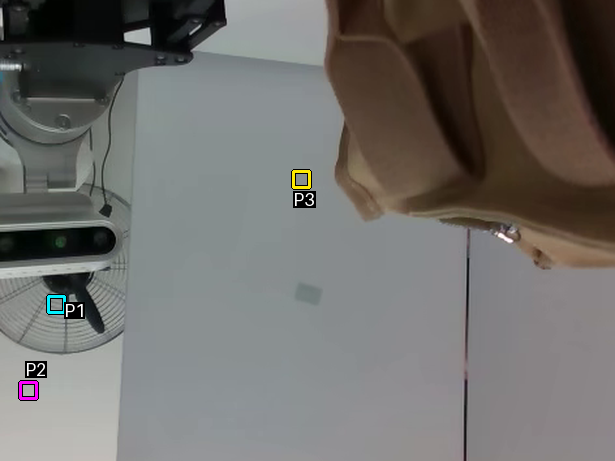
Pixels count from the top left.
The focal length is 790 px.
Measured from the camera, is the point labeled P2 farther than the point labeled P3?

yes

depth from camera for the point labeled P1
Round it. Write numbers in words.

two hundred fifty-six centimetres

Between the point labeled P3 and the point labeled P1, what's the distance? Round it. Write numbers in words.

one hundred eighty-one centimetres

